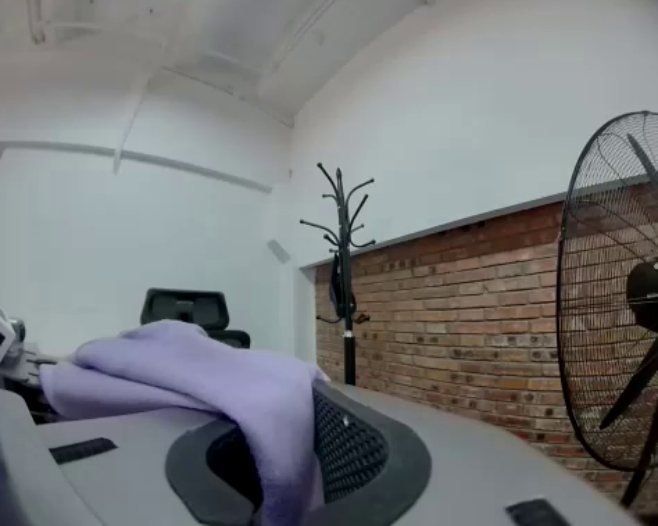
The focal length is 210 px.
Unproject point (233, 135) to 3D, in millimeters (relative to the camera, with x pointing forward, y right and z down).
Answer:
(1582, -798, -1141)

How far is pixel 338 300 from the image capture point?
87.3 cm

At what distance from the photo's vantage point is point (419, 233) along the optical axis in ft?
3.277

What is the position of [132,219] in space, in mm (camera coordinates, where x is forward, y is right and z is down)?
(1004, -1251, -309)

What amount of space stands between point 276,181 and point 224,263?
889mm

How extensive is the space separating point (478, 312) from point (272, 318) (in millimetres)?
1343

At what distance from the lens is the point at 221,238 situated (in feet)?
4.633

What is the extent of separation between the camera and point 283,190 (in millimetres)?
1789

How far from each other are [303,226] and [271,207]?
343mm

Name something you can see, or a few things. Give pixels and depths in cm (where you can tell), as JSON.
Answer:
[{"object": "cloth", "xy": [265, 454]}, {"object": "coat rack", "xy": [343, 274], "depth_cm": 88.5}]

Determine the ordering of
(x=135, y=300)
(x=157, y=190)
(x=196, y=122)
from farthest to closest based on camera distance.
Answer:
1. (x=196, y=122)
2. (x=157, y=190)
3. (x=135, y=300)

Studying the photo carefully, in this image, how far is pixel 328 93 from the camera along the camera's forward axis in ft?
5.300

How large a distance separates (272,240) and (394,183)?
38.71 inches

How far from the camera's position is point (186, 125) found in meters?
1.310

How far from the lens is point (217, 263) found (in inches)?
53.45

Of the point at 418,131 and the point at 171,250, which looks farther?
the point at 171,250

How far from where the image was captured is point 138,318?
0.935 metres
